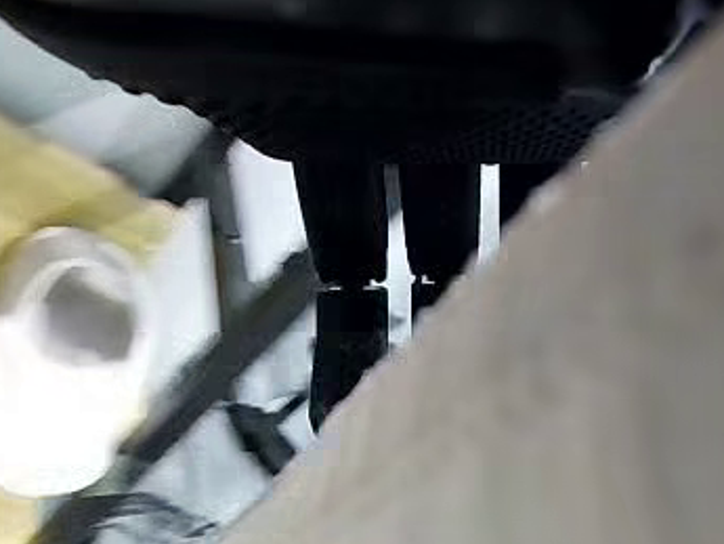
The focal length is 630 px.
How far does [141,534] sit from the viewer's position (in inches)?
33.24

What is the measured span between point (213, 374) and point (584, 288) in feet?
1.422

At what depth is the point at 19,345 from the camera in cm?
52.7

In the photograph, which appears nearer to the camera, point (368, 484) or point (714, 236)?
point (714, 236)

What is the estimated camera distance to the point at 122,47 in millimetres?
65

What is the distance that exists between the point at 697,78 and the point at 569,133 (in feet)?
0.105

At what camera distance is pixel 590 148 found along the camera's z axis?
0.076 m

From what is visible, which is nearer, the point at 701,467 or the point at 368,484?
the point at 701,467

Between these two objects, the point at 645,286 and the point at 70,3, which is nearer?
the point at 645,286

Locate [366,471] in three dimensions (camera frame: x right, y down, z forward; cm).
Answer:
(0.0, 1.9, 6.1)

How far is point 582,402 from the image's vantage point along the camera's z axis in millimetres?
42

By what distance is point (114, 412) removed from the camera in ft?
1.766

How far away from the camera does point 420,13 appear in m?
0.047

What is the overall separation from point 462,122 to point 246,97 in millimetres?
20

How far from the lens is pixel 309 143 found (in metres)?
0.081

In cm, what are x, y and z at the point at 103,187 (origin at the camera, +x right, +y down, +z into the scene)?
(-21.8, -7.1, 62.9)

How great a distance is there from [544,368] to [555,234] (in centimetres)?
1.1

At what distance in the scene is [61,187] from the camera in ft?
2.023

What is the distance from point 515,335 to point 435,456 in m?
0.013

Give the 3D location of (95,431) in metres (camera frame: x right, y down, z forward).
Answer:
(-0.193, 0.121, 0.521)

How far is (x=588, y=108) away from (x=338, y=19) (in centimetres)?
3.1
